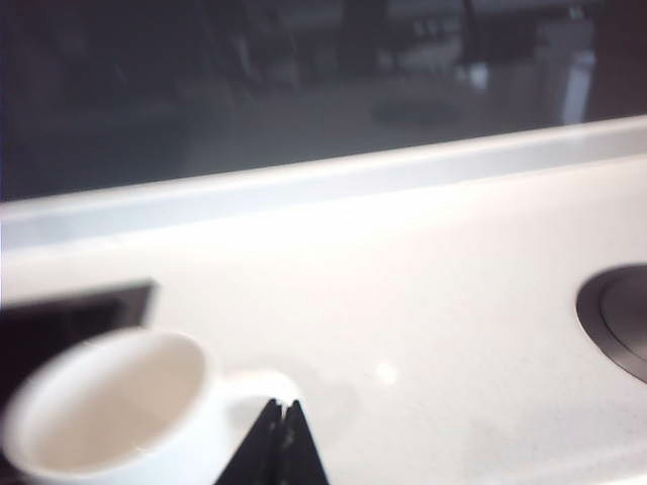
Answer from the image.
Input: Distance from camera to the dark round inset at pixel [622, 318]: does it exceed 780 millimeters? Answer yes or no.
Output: No
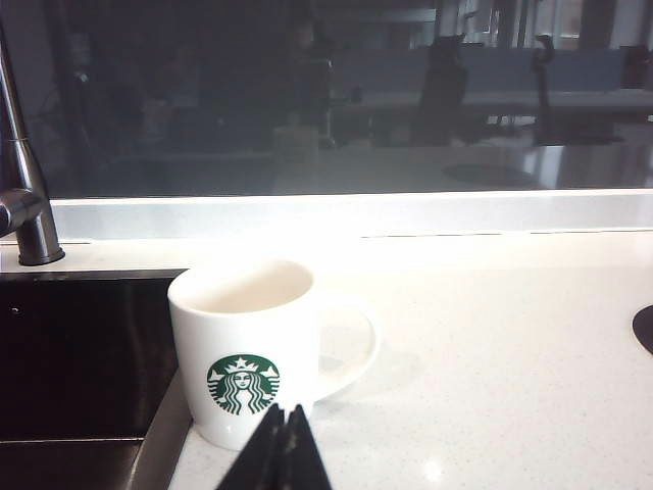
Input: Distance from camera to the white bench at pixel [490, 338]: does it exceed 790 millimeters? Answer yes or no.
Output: No
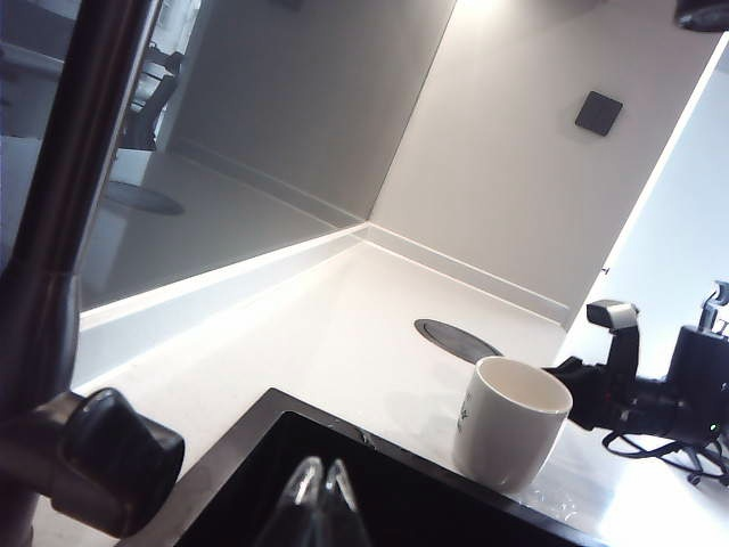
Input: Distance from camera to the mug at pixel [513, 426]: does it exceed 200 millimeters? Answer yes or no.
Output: Yes
